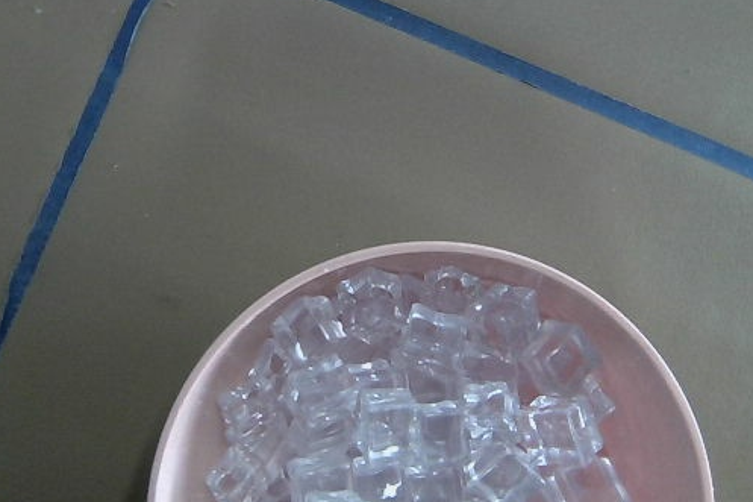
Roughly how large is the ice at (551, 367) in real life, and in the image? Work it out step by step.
Real size ≈ 3.0 cm
Edge pixels: (536, 388), (581, 330)
Apparent size = √((581 - 536)² + (388 - 330)²) = 73 px
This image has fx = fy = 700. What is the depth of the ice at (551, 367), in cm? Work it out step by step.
Distance = focal length · real size / apparent size = 700 · 3.0 / 73 = 28.8 cm
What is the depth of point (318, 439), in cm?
29.2
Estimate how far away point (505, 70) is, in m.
0.351
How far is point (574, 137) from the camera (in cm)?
35.1
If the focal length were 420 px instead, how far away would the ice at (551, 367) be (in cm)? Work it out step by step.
Distance = focal length · real size / apparent size = 420 · 3.0 / 73 = 17.3 cm
